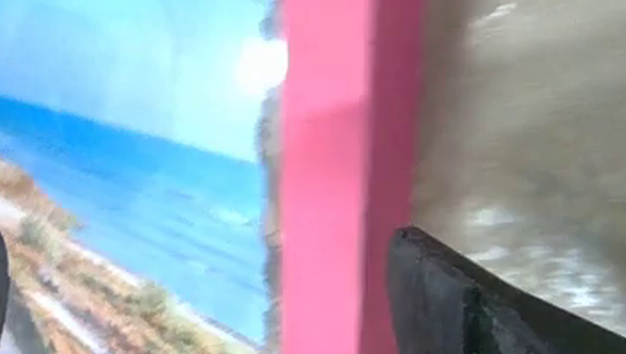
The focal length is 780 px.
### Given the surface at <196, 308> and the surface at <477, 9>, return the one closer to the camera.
The surface at <477, 9>

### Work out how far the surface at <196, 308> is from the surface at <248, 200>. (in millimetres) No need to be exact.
46 millimeters

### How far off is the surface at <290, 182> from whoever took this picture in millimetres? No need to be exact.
175 millimeters

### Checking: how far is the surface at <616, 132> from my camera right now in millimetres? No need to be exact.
144 millimeters

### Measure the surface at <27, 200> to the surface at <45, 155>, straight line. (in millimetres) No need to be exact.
25 millimeters

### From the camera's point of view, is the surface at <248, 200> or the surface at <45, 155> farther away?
The surface at <45, 155>

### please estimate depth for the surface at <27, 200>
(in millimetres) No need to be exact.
263 millimeters

